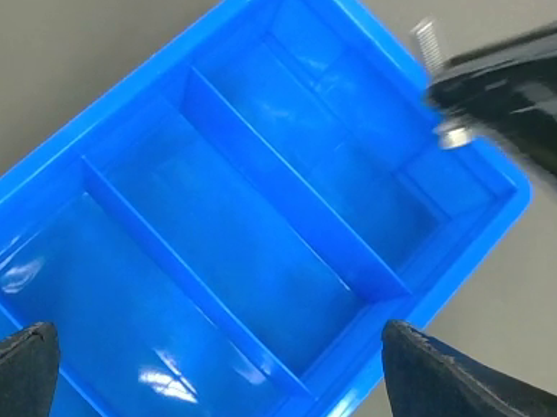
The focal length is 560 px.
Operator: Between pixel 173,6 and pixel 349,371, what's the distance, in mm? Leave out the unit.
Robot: 274
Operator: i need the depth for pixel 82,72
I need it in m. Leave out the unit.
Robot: 0.370
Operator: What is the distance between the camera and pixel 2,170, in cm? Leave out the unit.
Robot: 33.8
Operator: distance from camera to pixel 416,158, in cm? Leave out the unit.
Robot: 37.9
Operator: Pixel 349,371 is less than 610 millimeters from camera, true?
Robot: Yes.
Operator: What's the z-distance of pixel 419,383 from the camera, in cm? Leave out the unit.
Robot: 12.2
